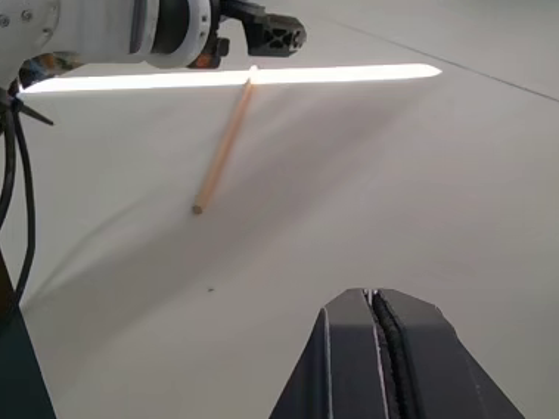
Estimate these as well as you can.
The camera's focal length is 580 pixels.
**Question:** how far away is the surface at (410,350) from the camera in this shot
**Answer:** It's 7.1 centimeters away.

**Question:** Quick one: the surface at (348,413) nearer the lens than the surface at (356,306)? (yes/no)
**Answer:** Yes.

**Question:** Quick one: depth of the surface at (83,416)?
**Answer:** Around 28.6 centimeters.

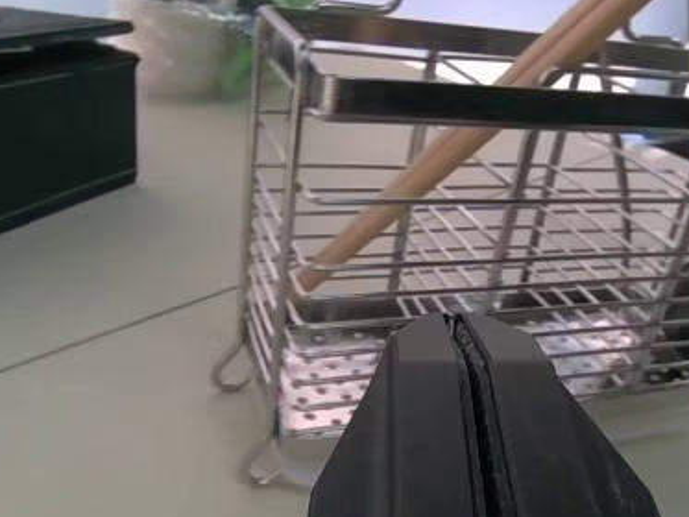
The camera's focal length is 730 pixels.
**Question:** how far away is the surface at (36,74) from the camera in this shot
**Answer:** It's 36.4 centimeters away.

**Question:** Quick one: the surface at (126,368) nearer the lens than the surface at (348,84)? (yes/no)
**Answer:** No.

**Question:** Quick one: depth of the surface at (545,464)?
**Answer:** Around 6.4 centimeters.

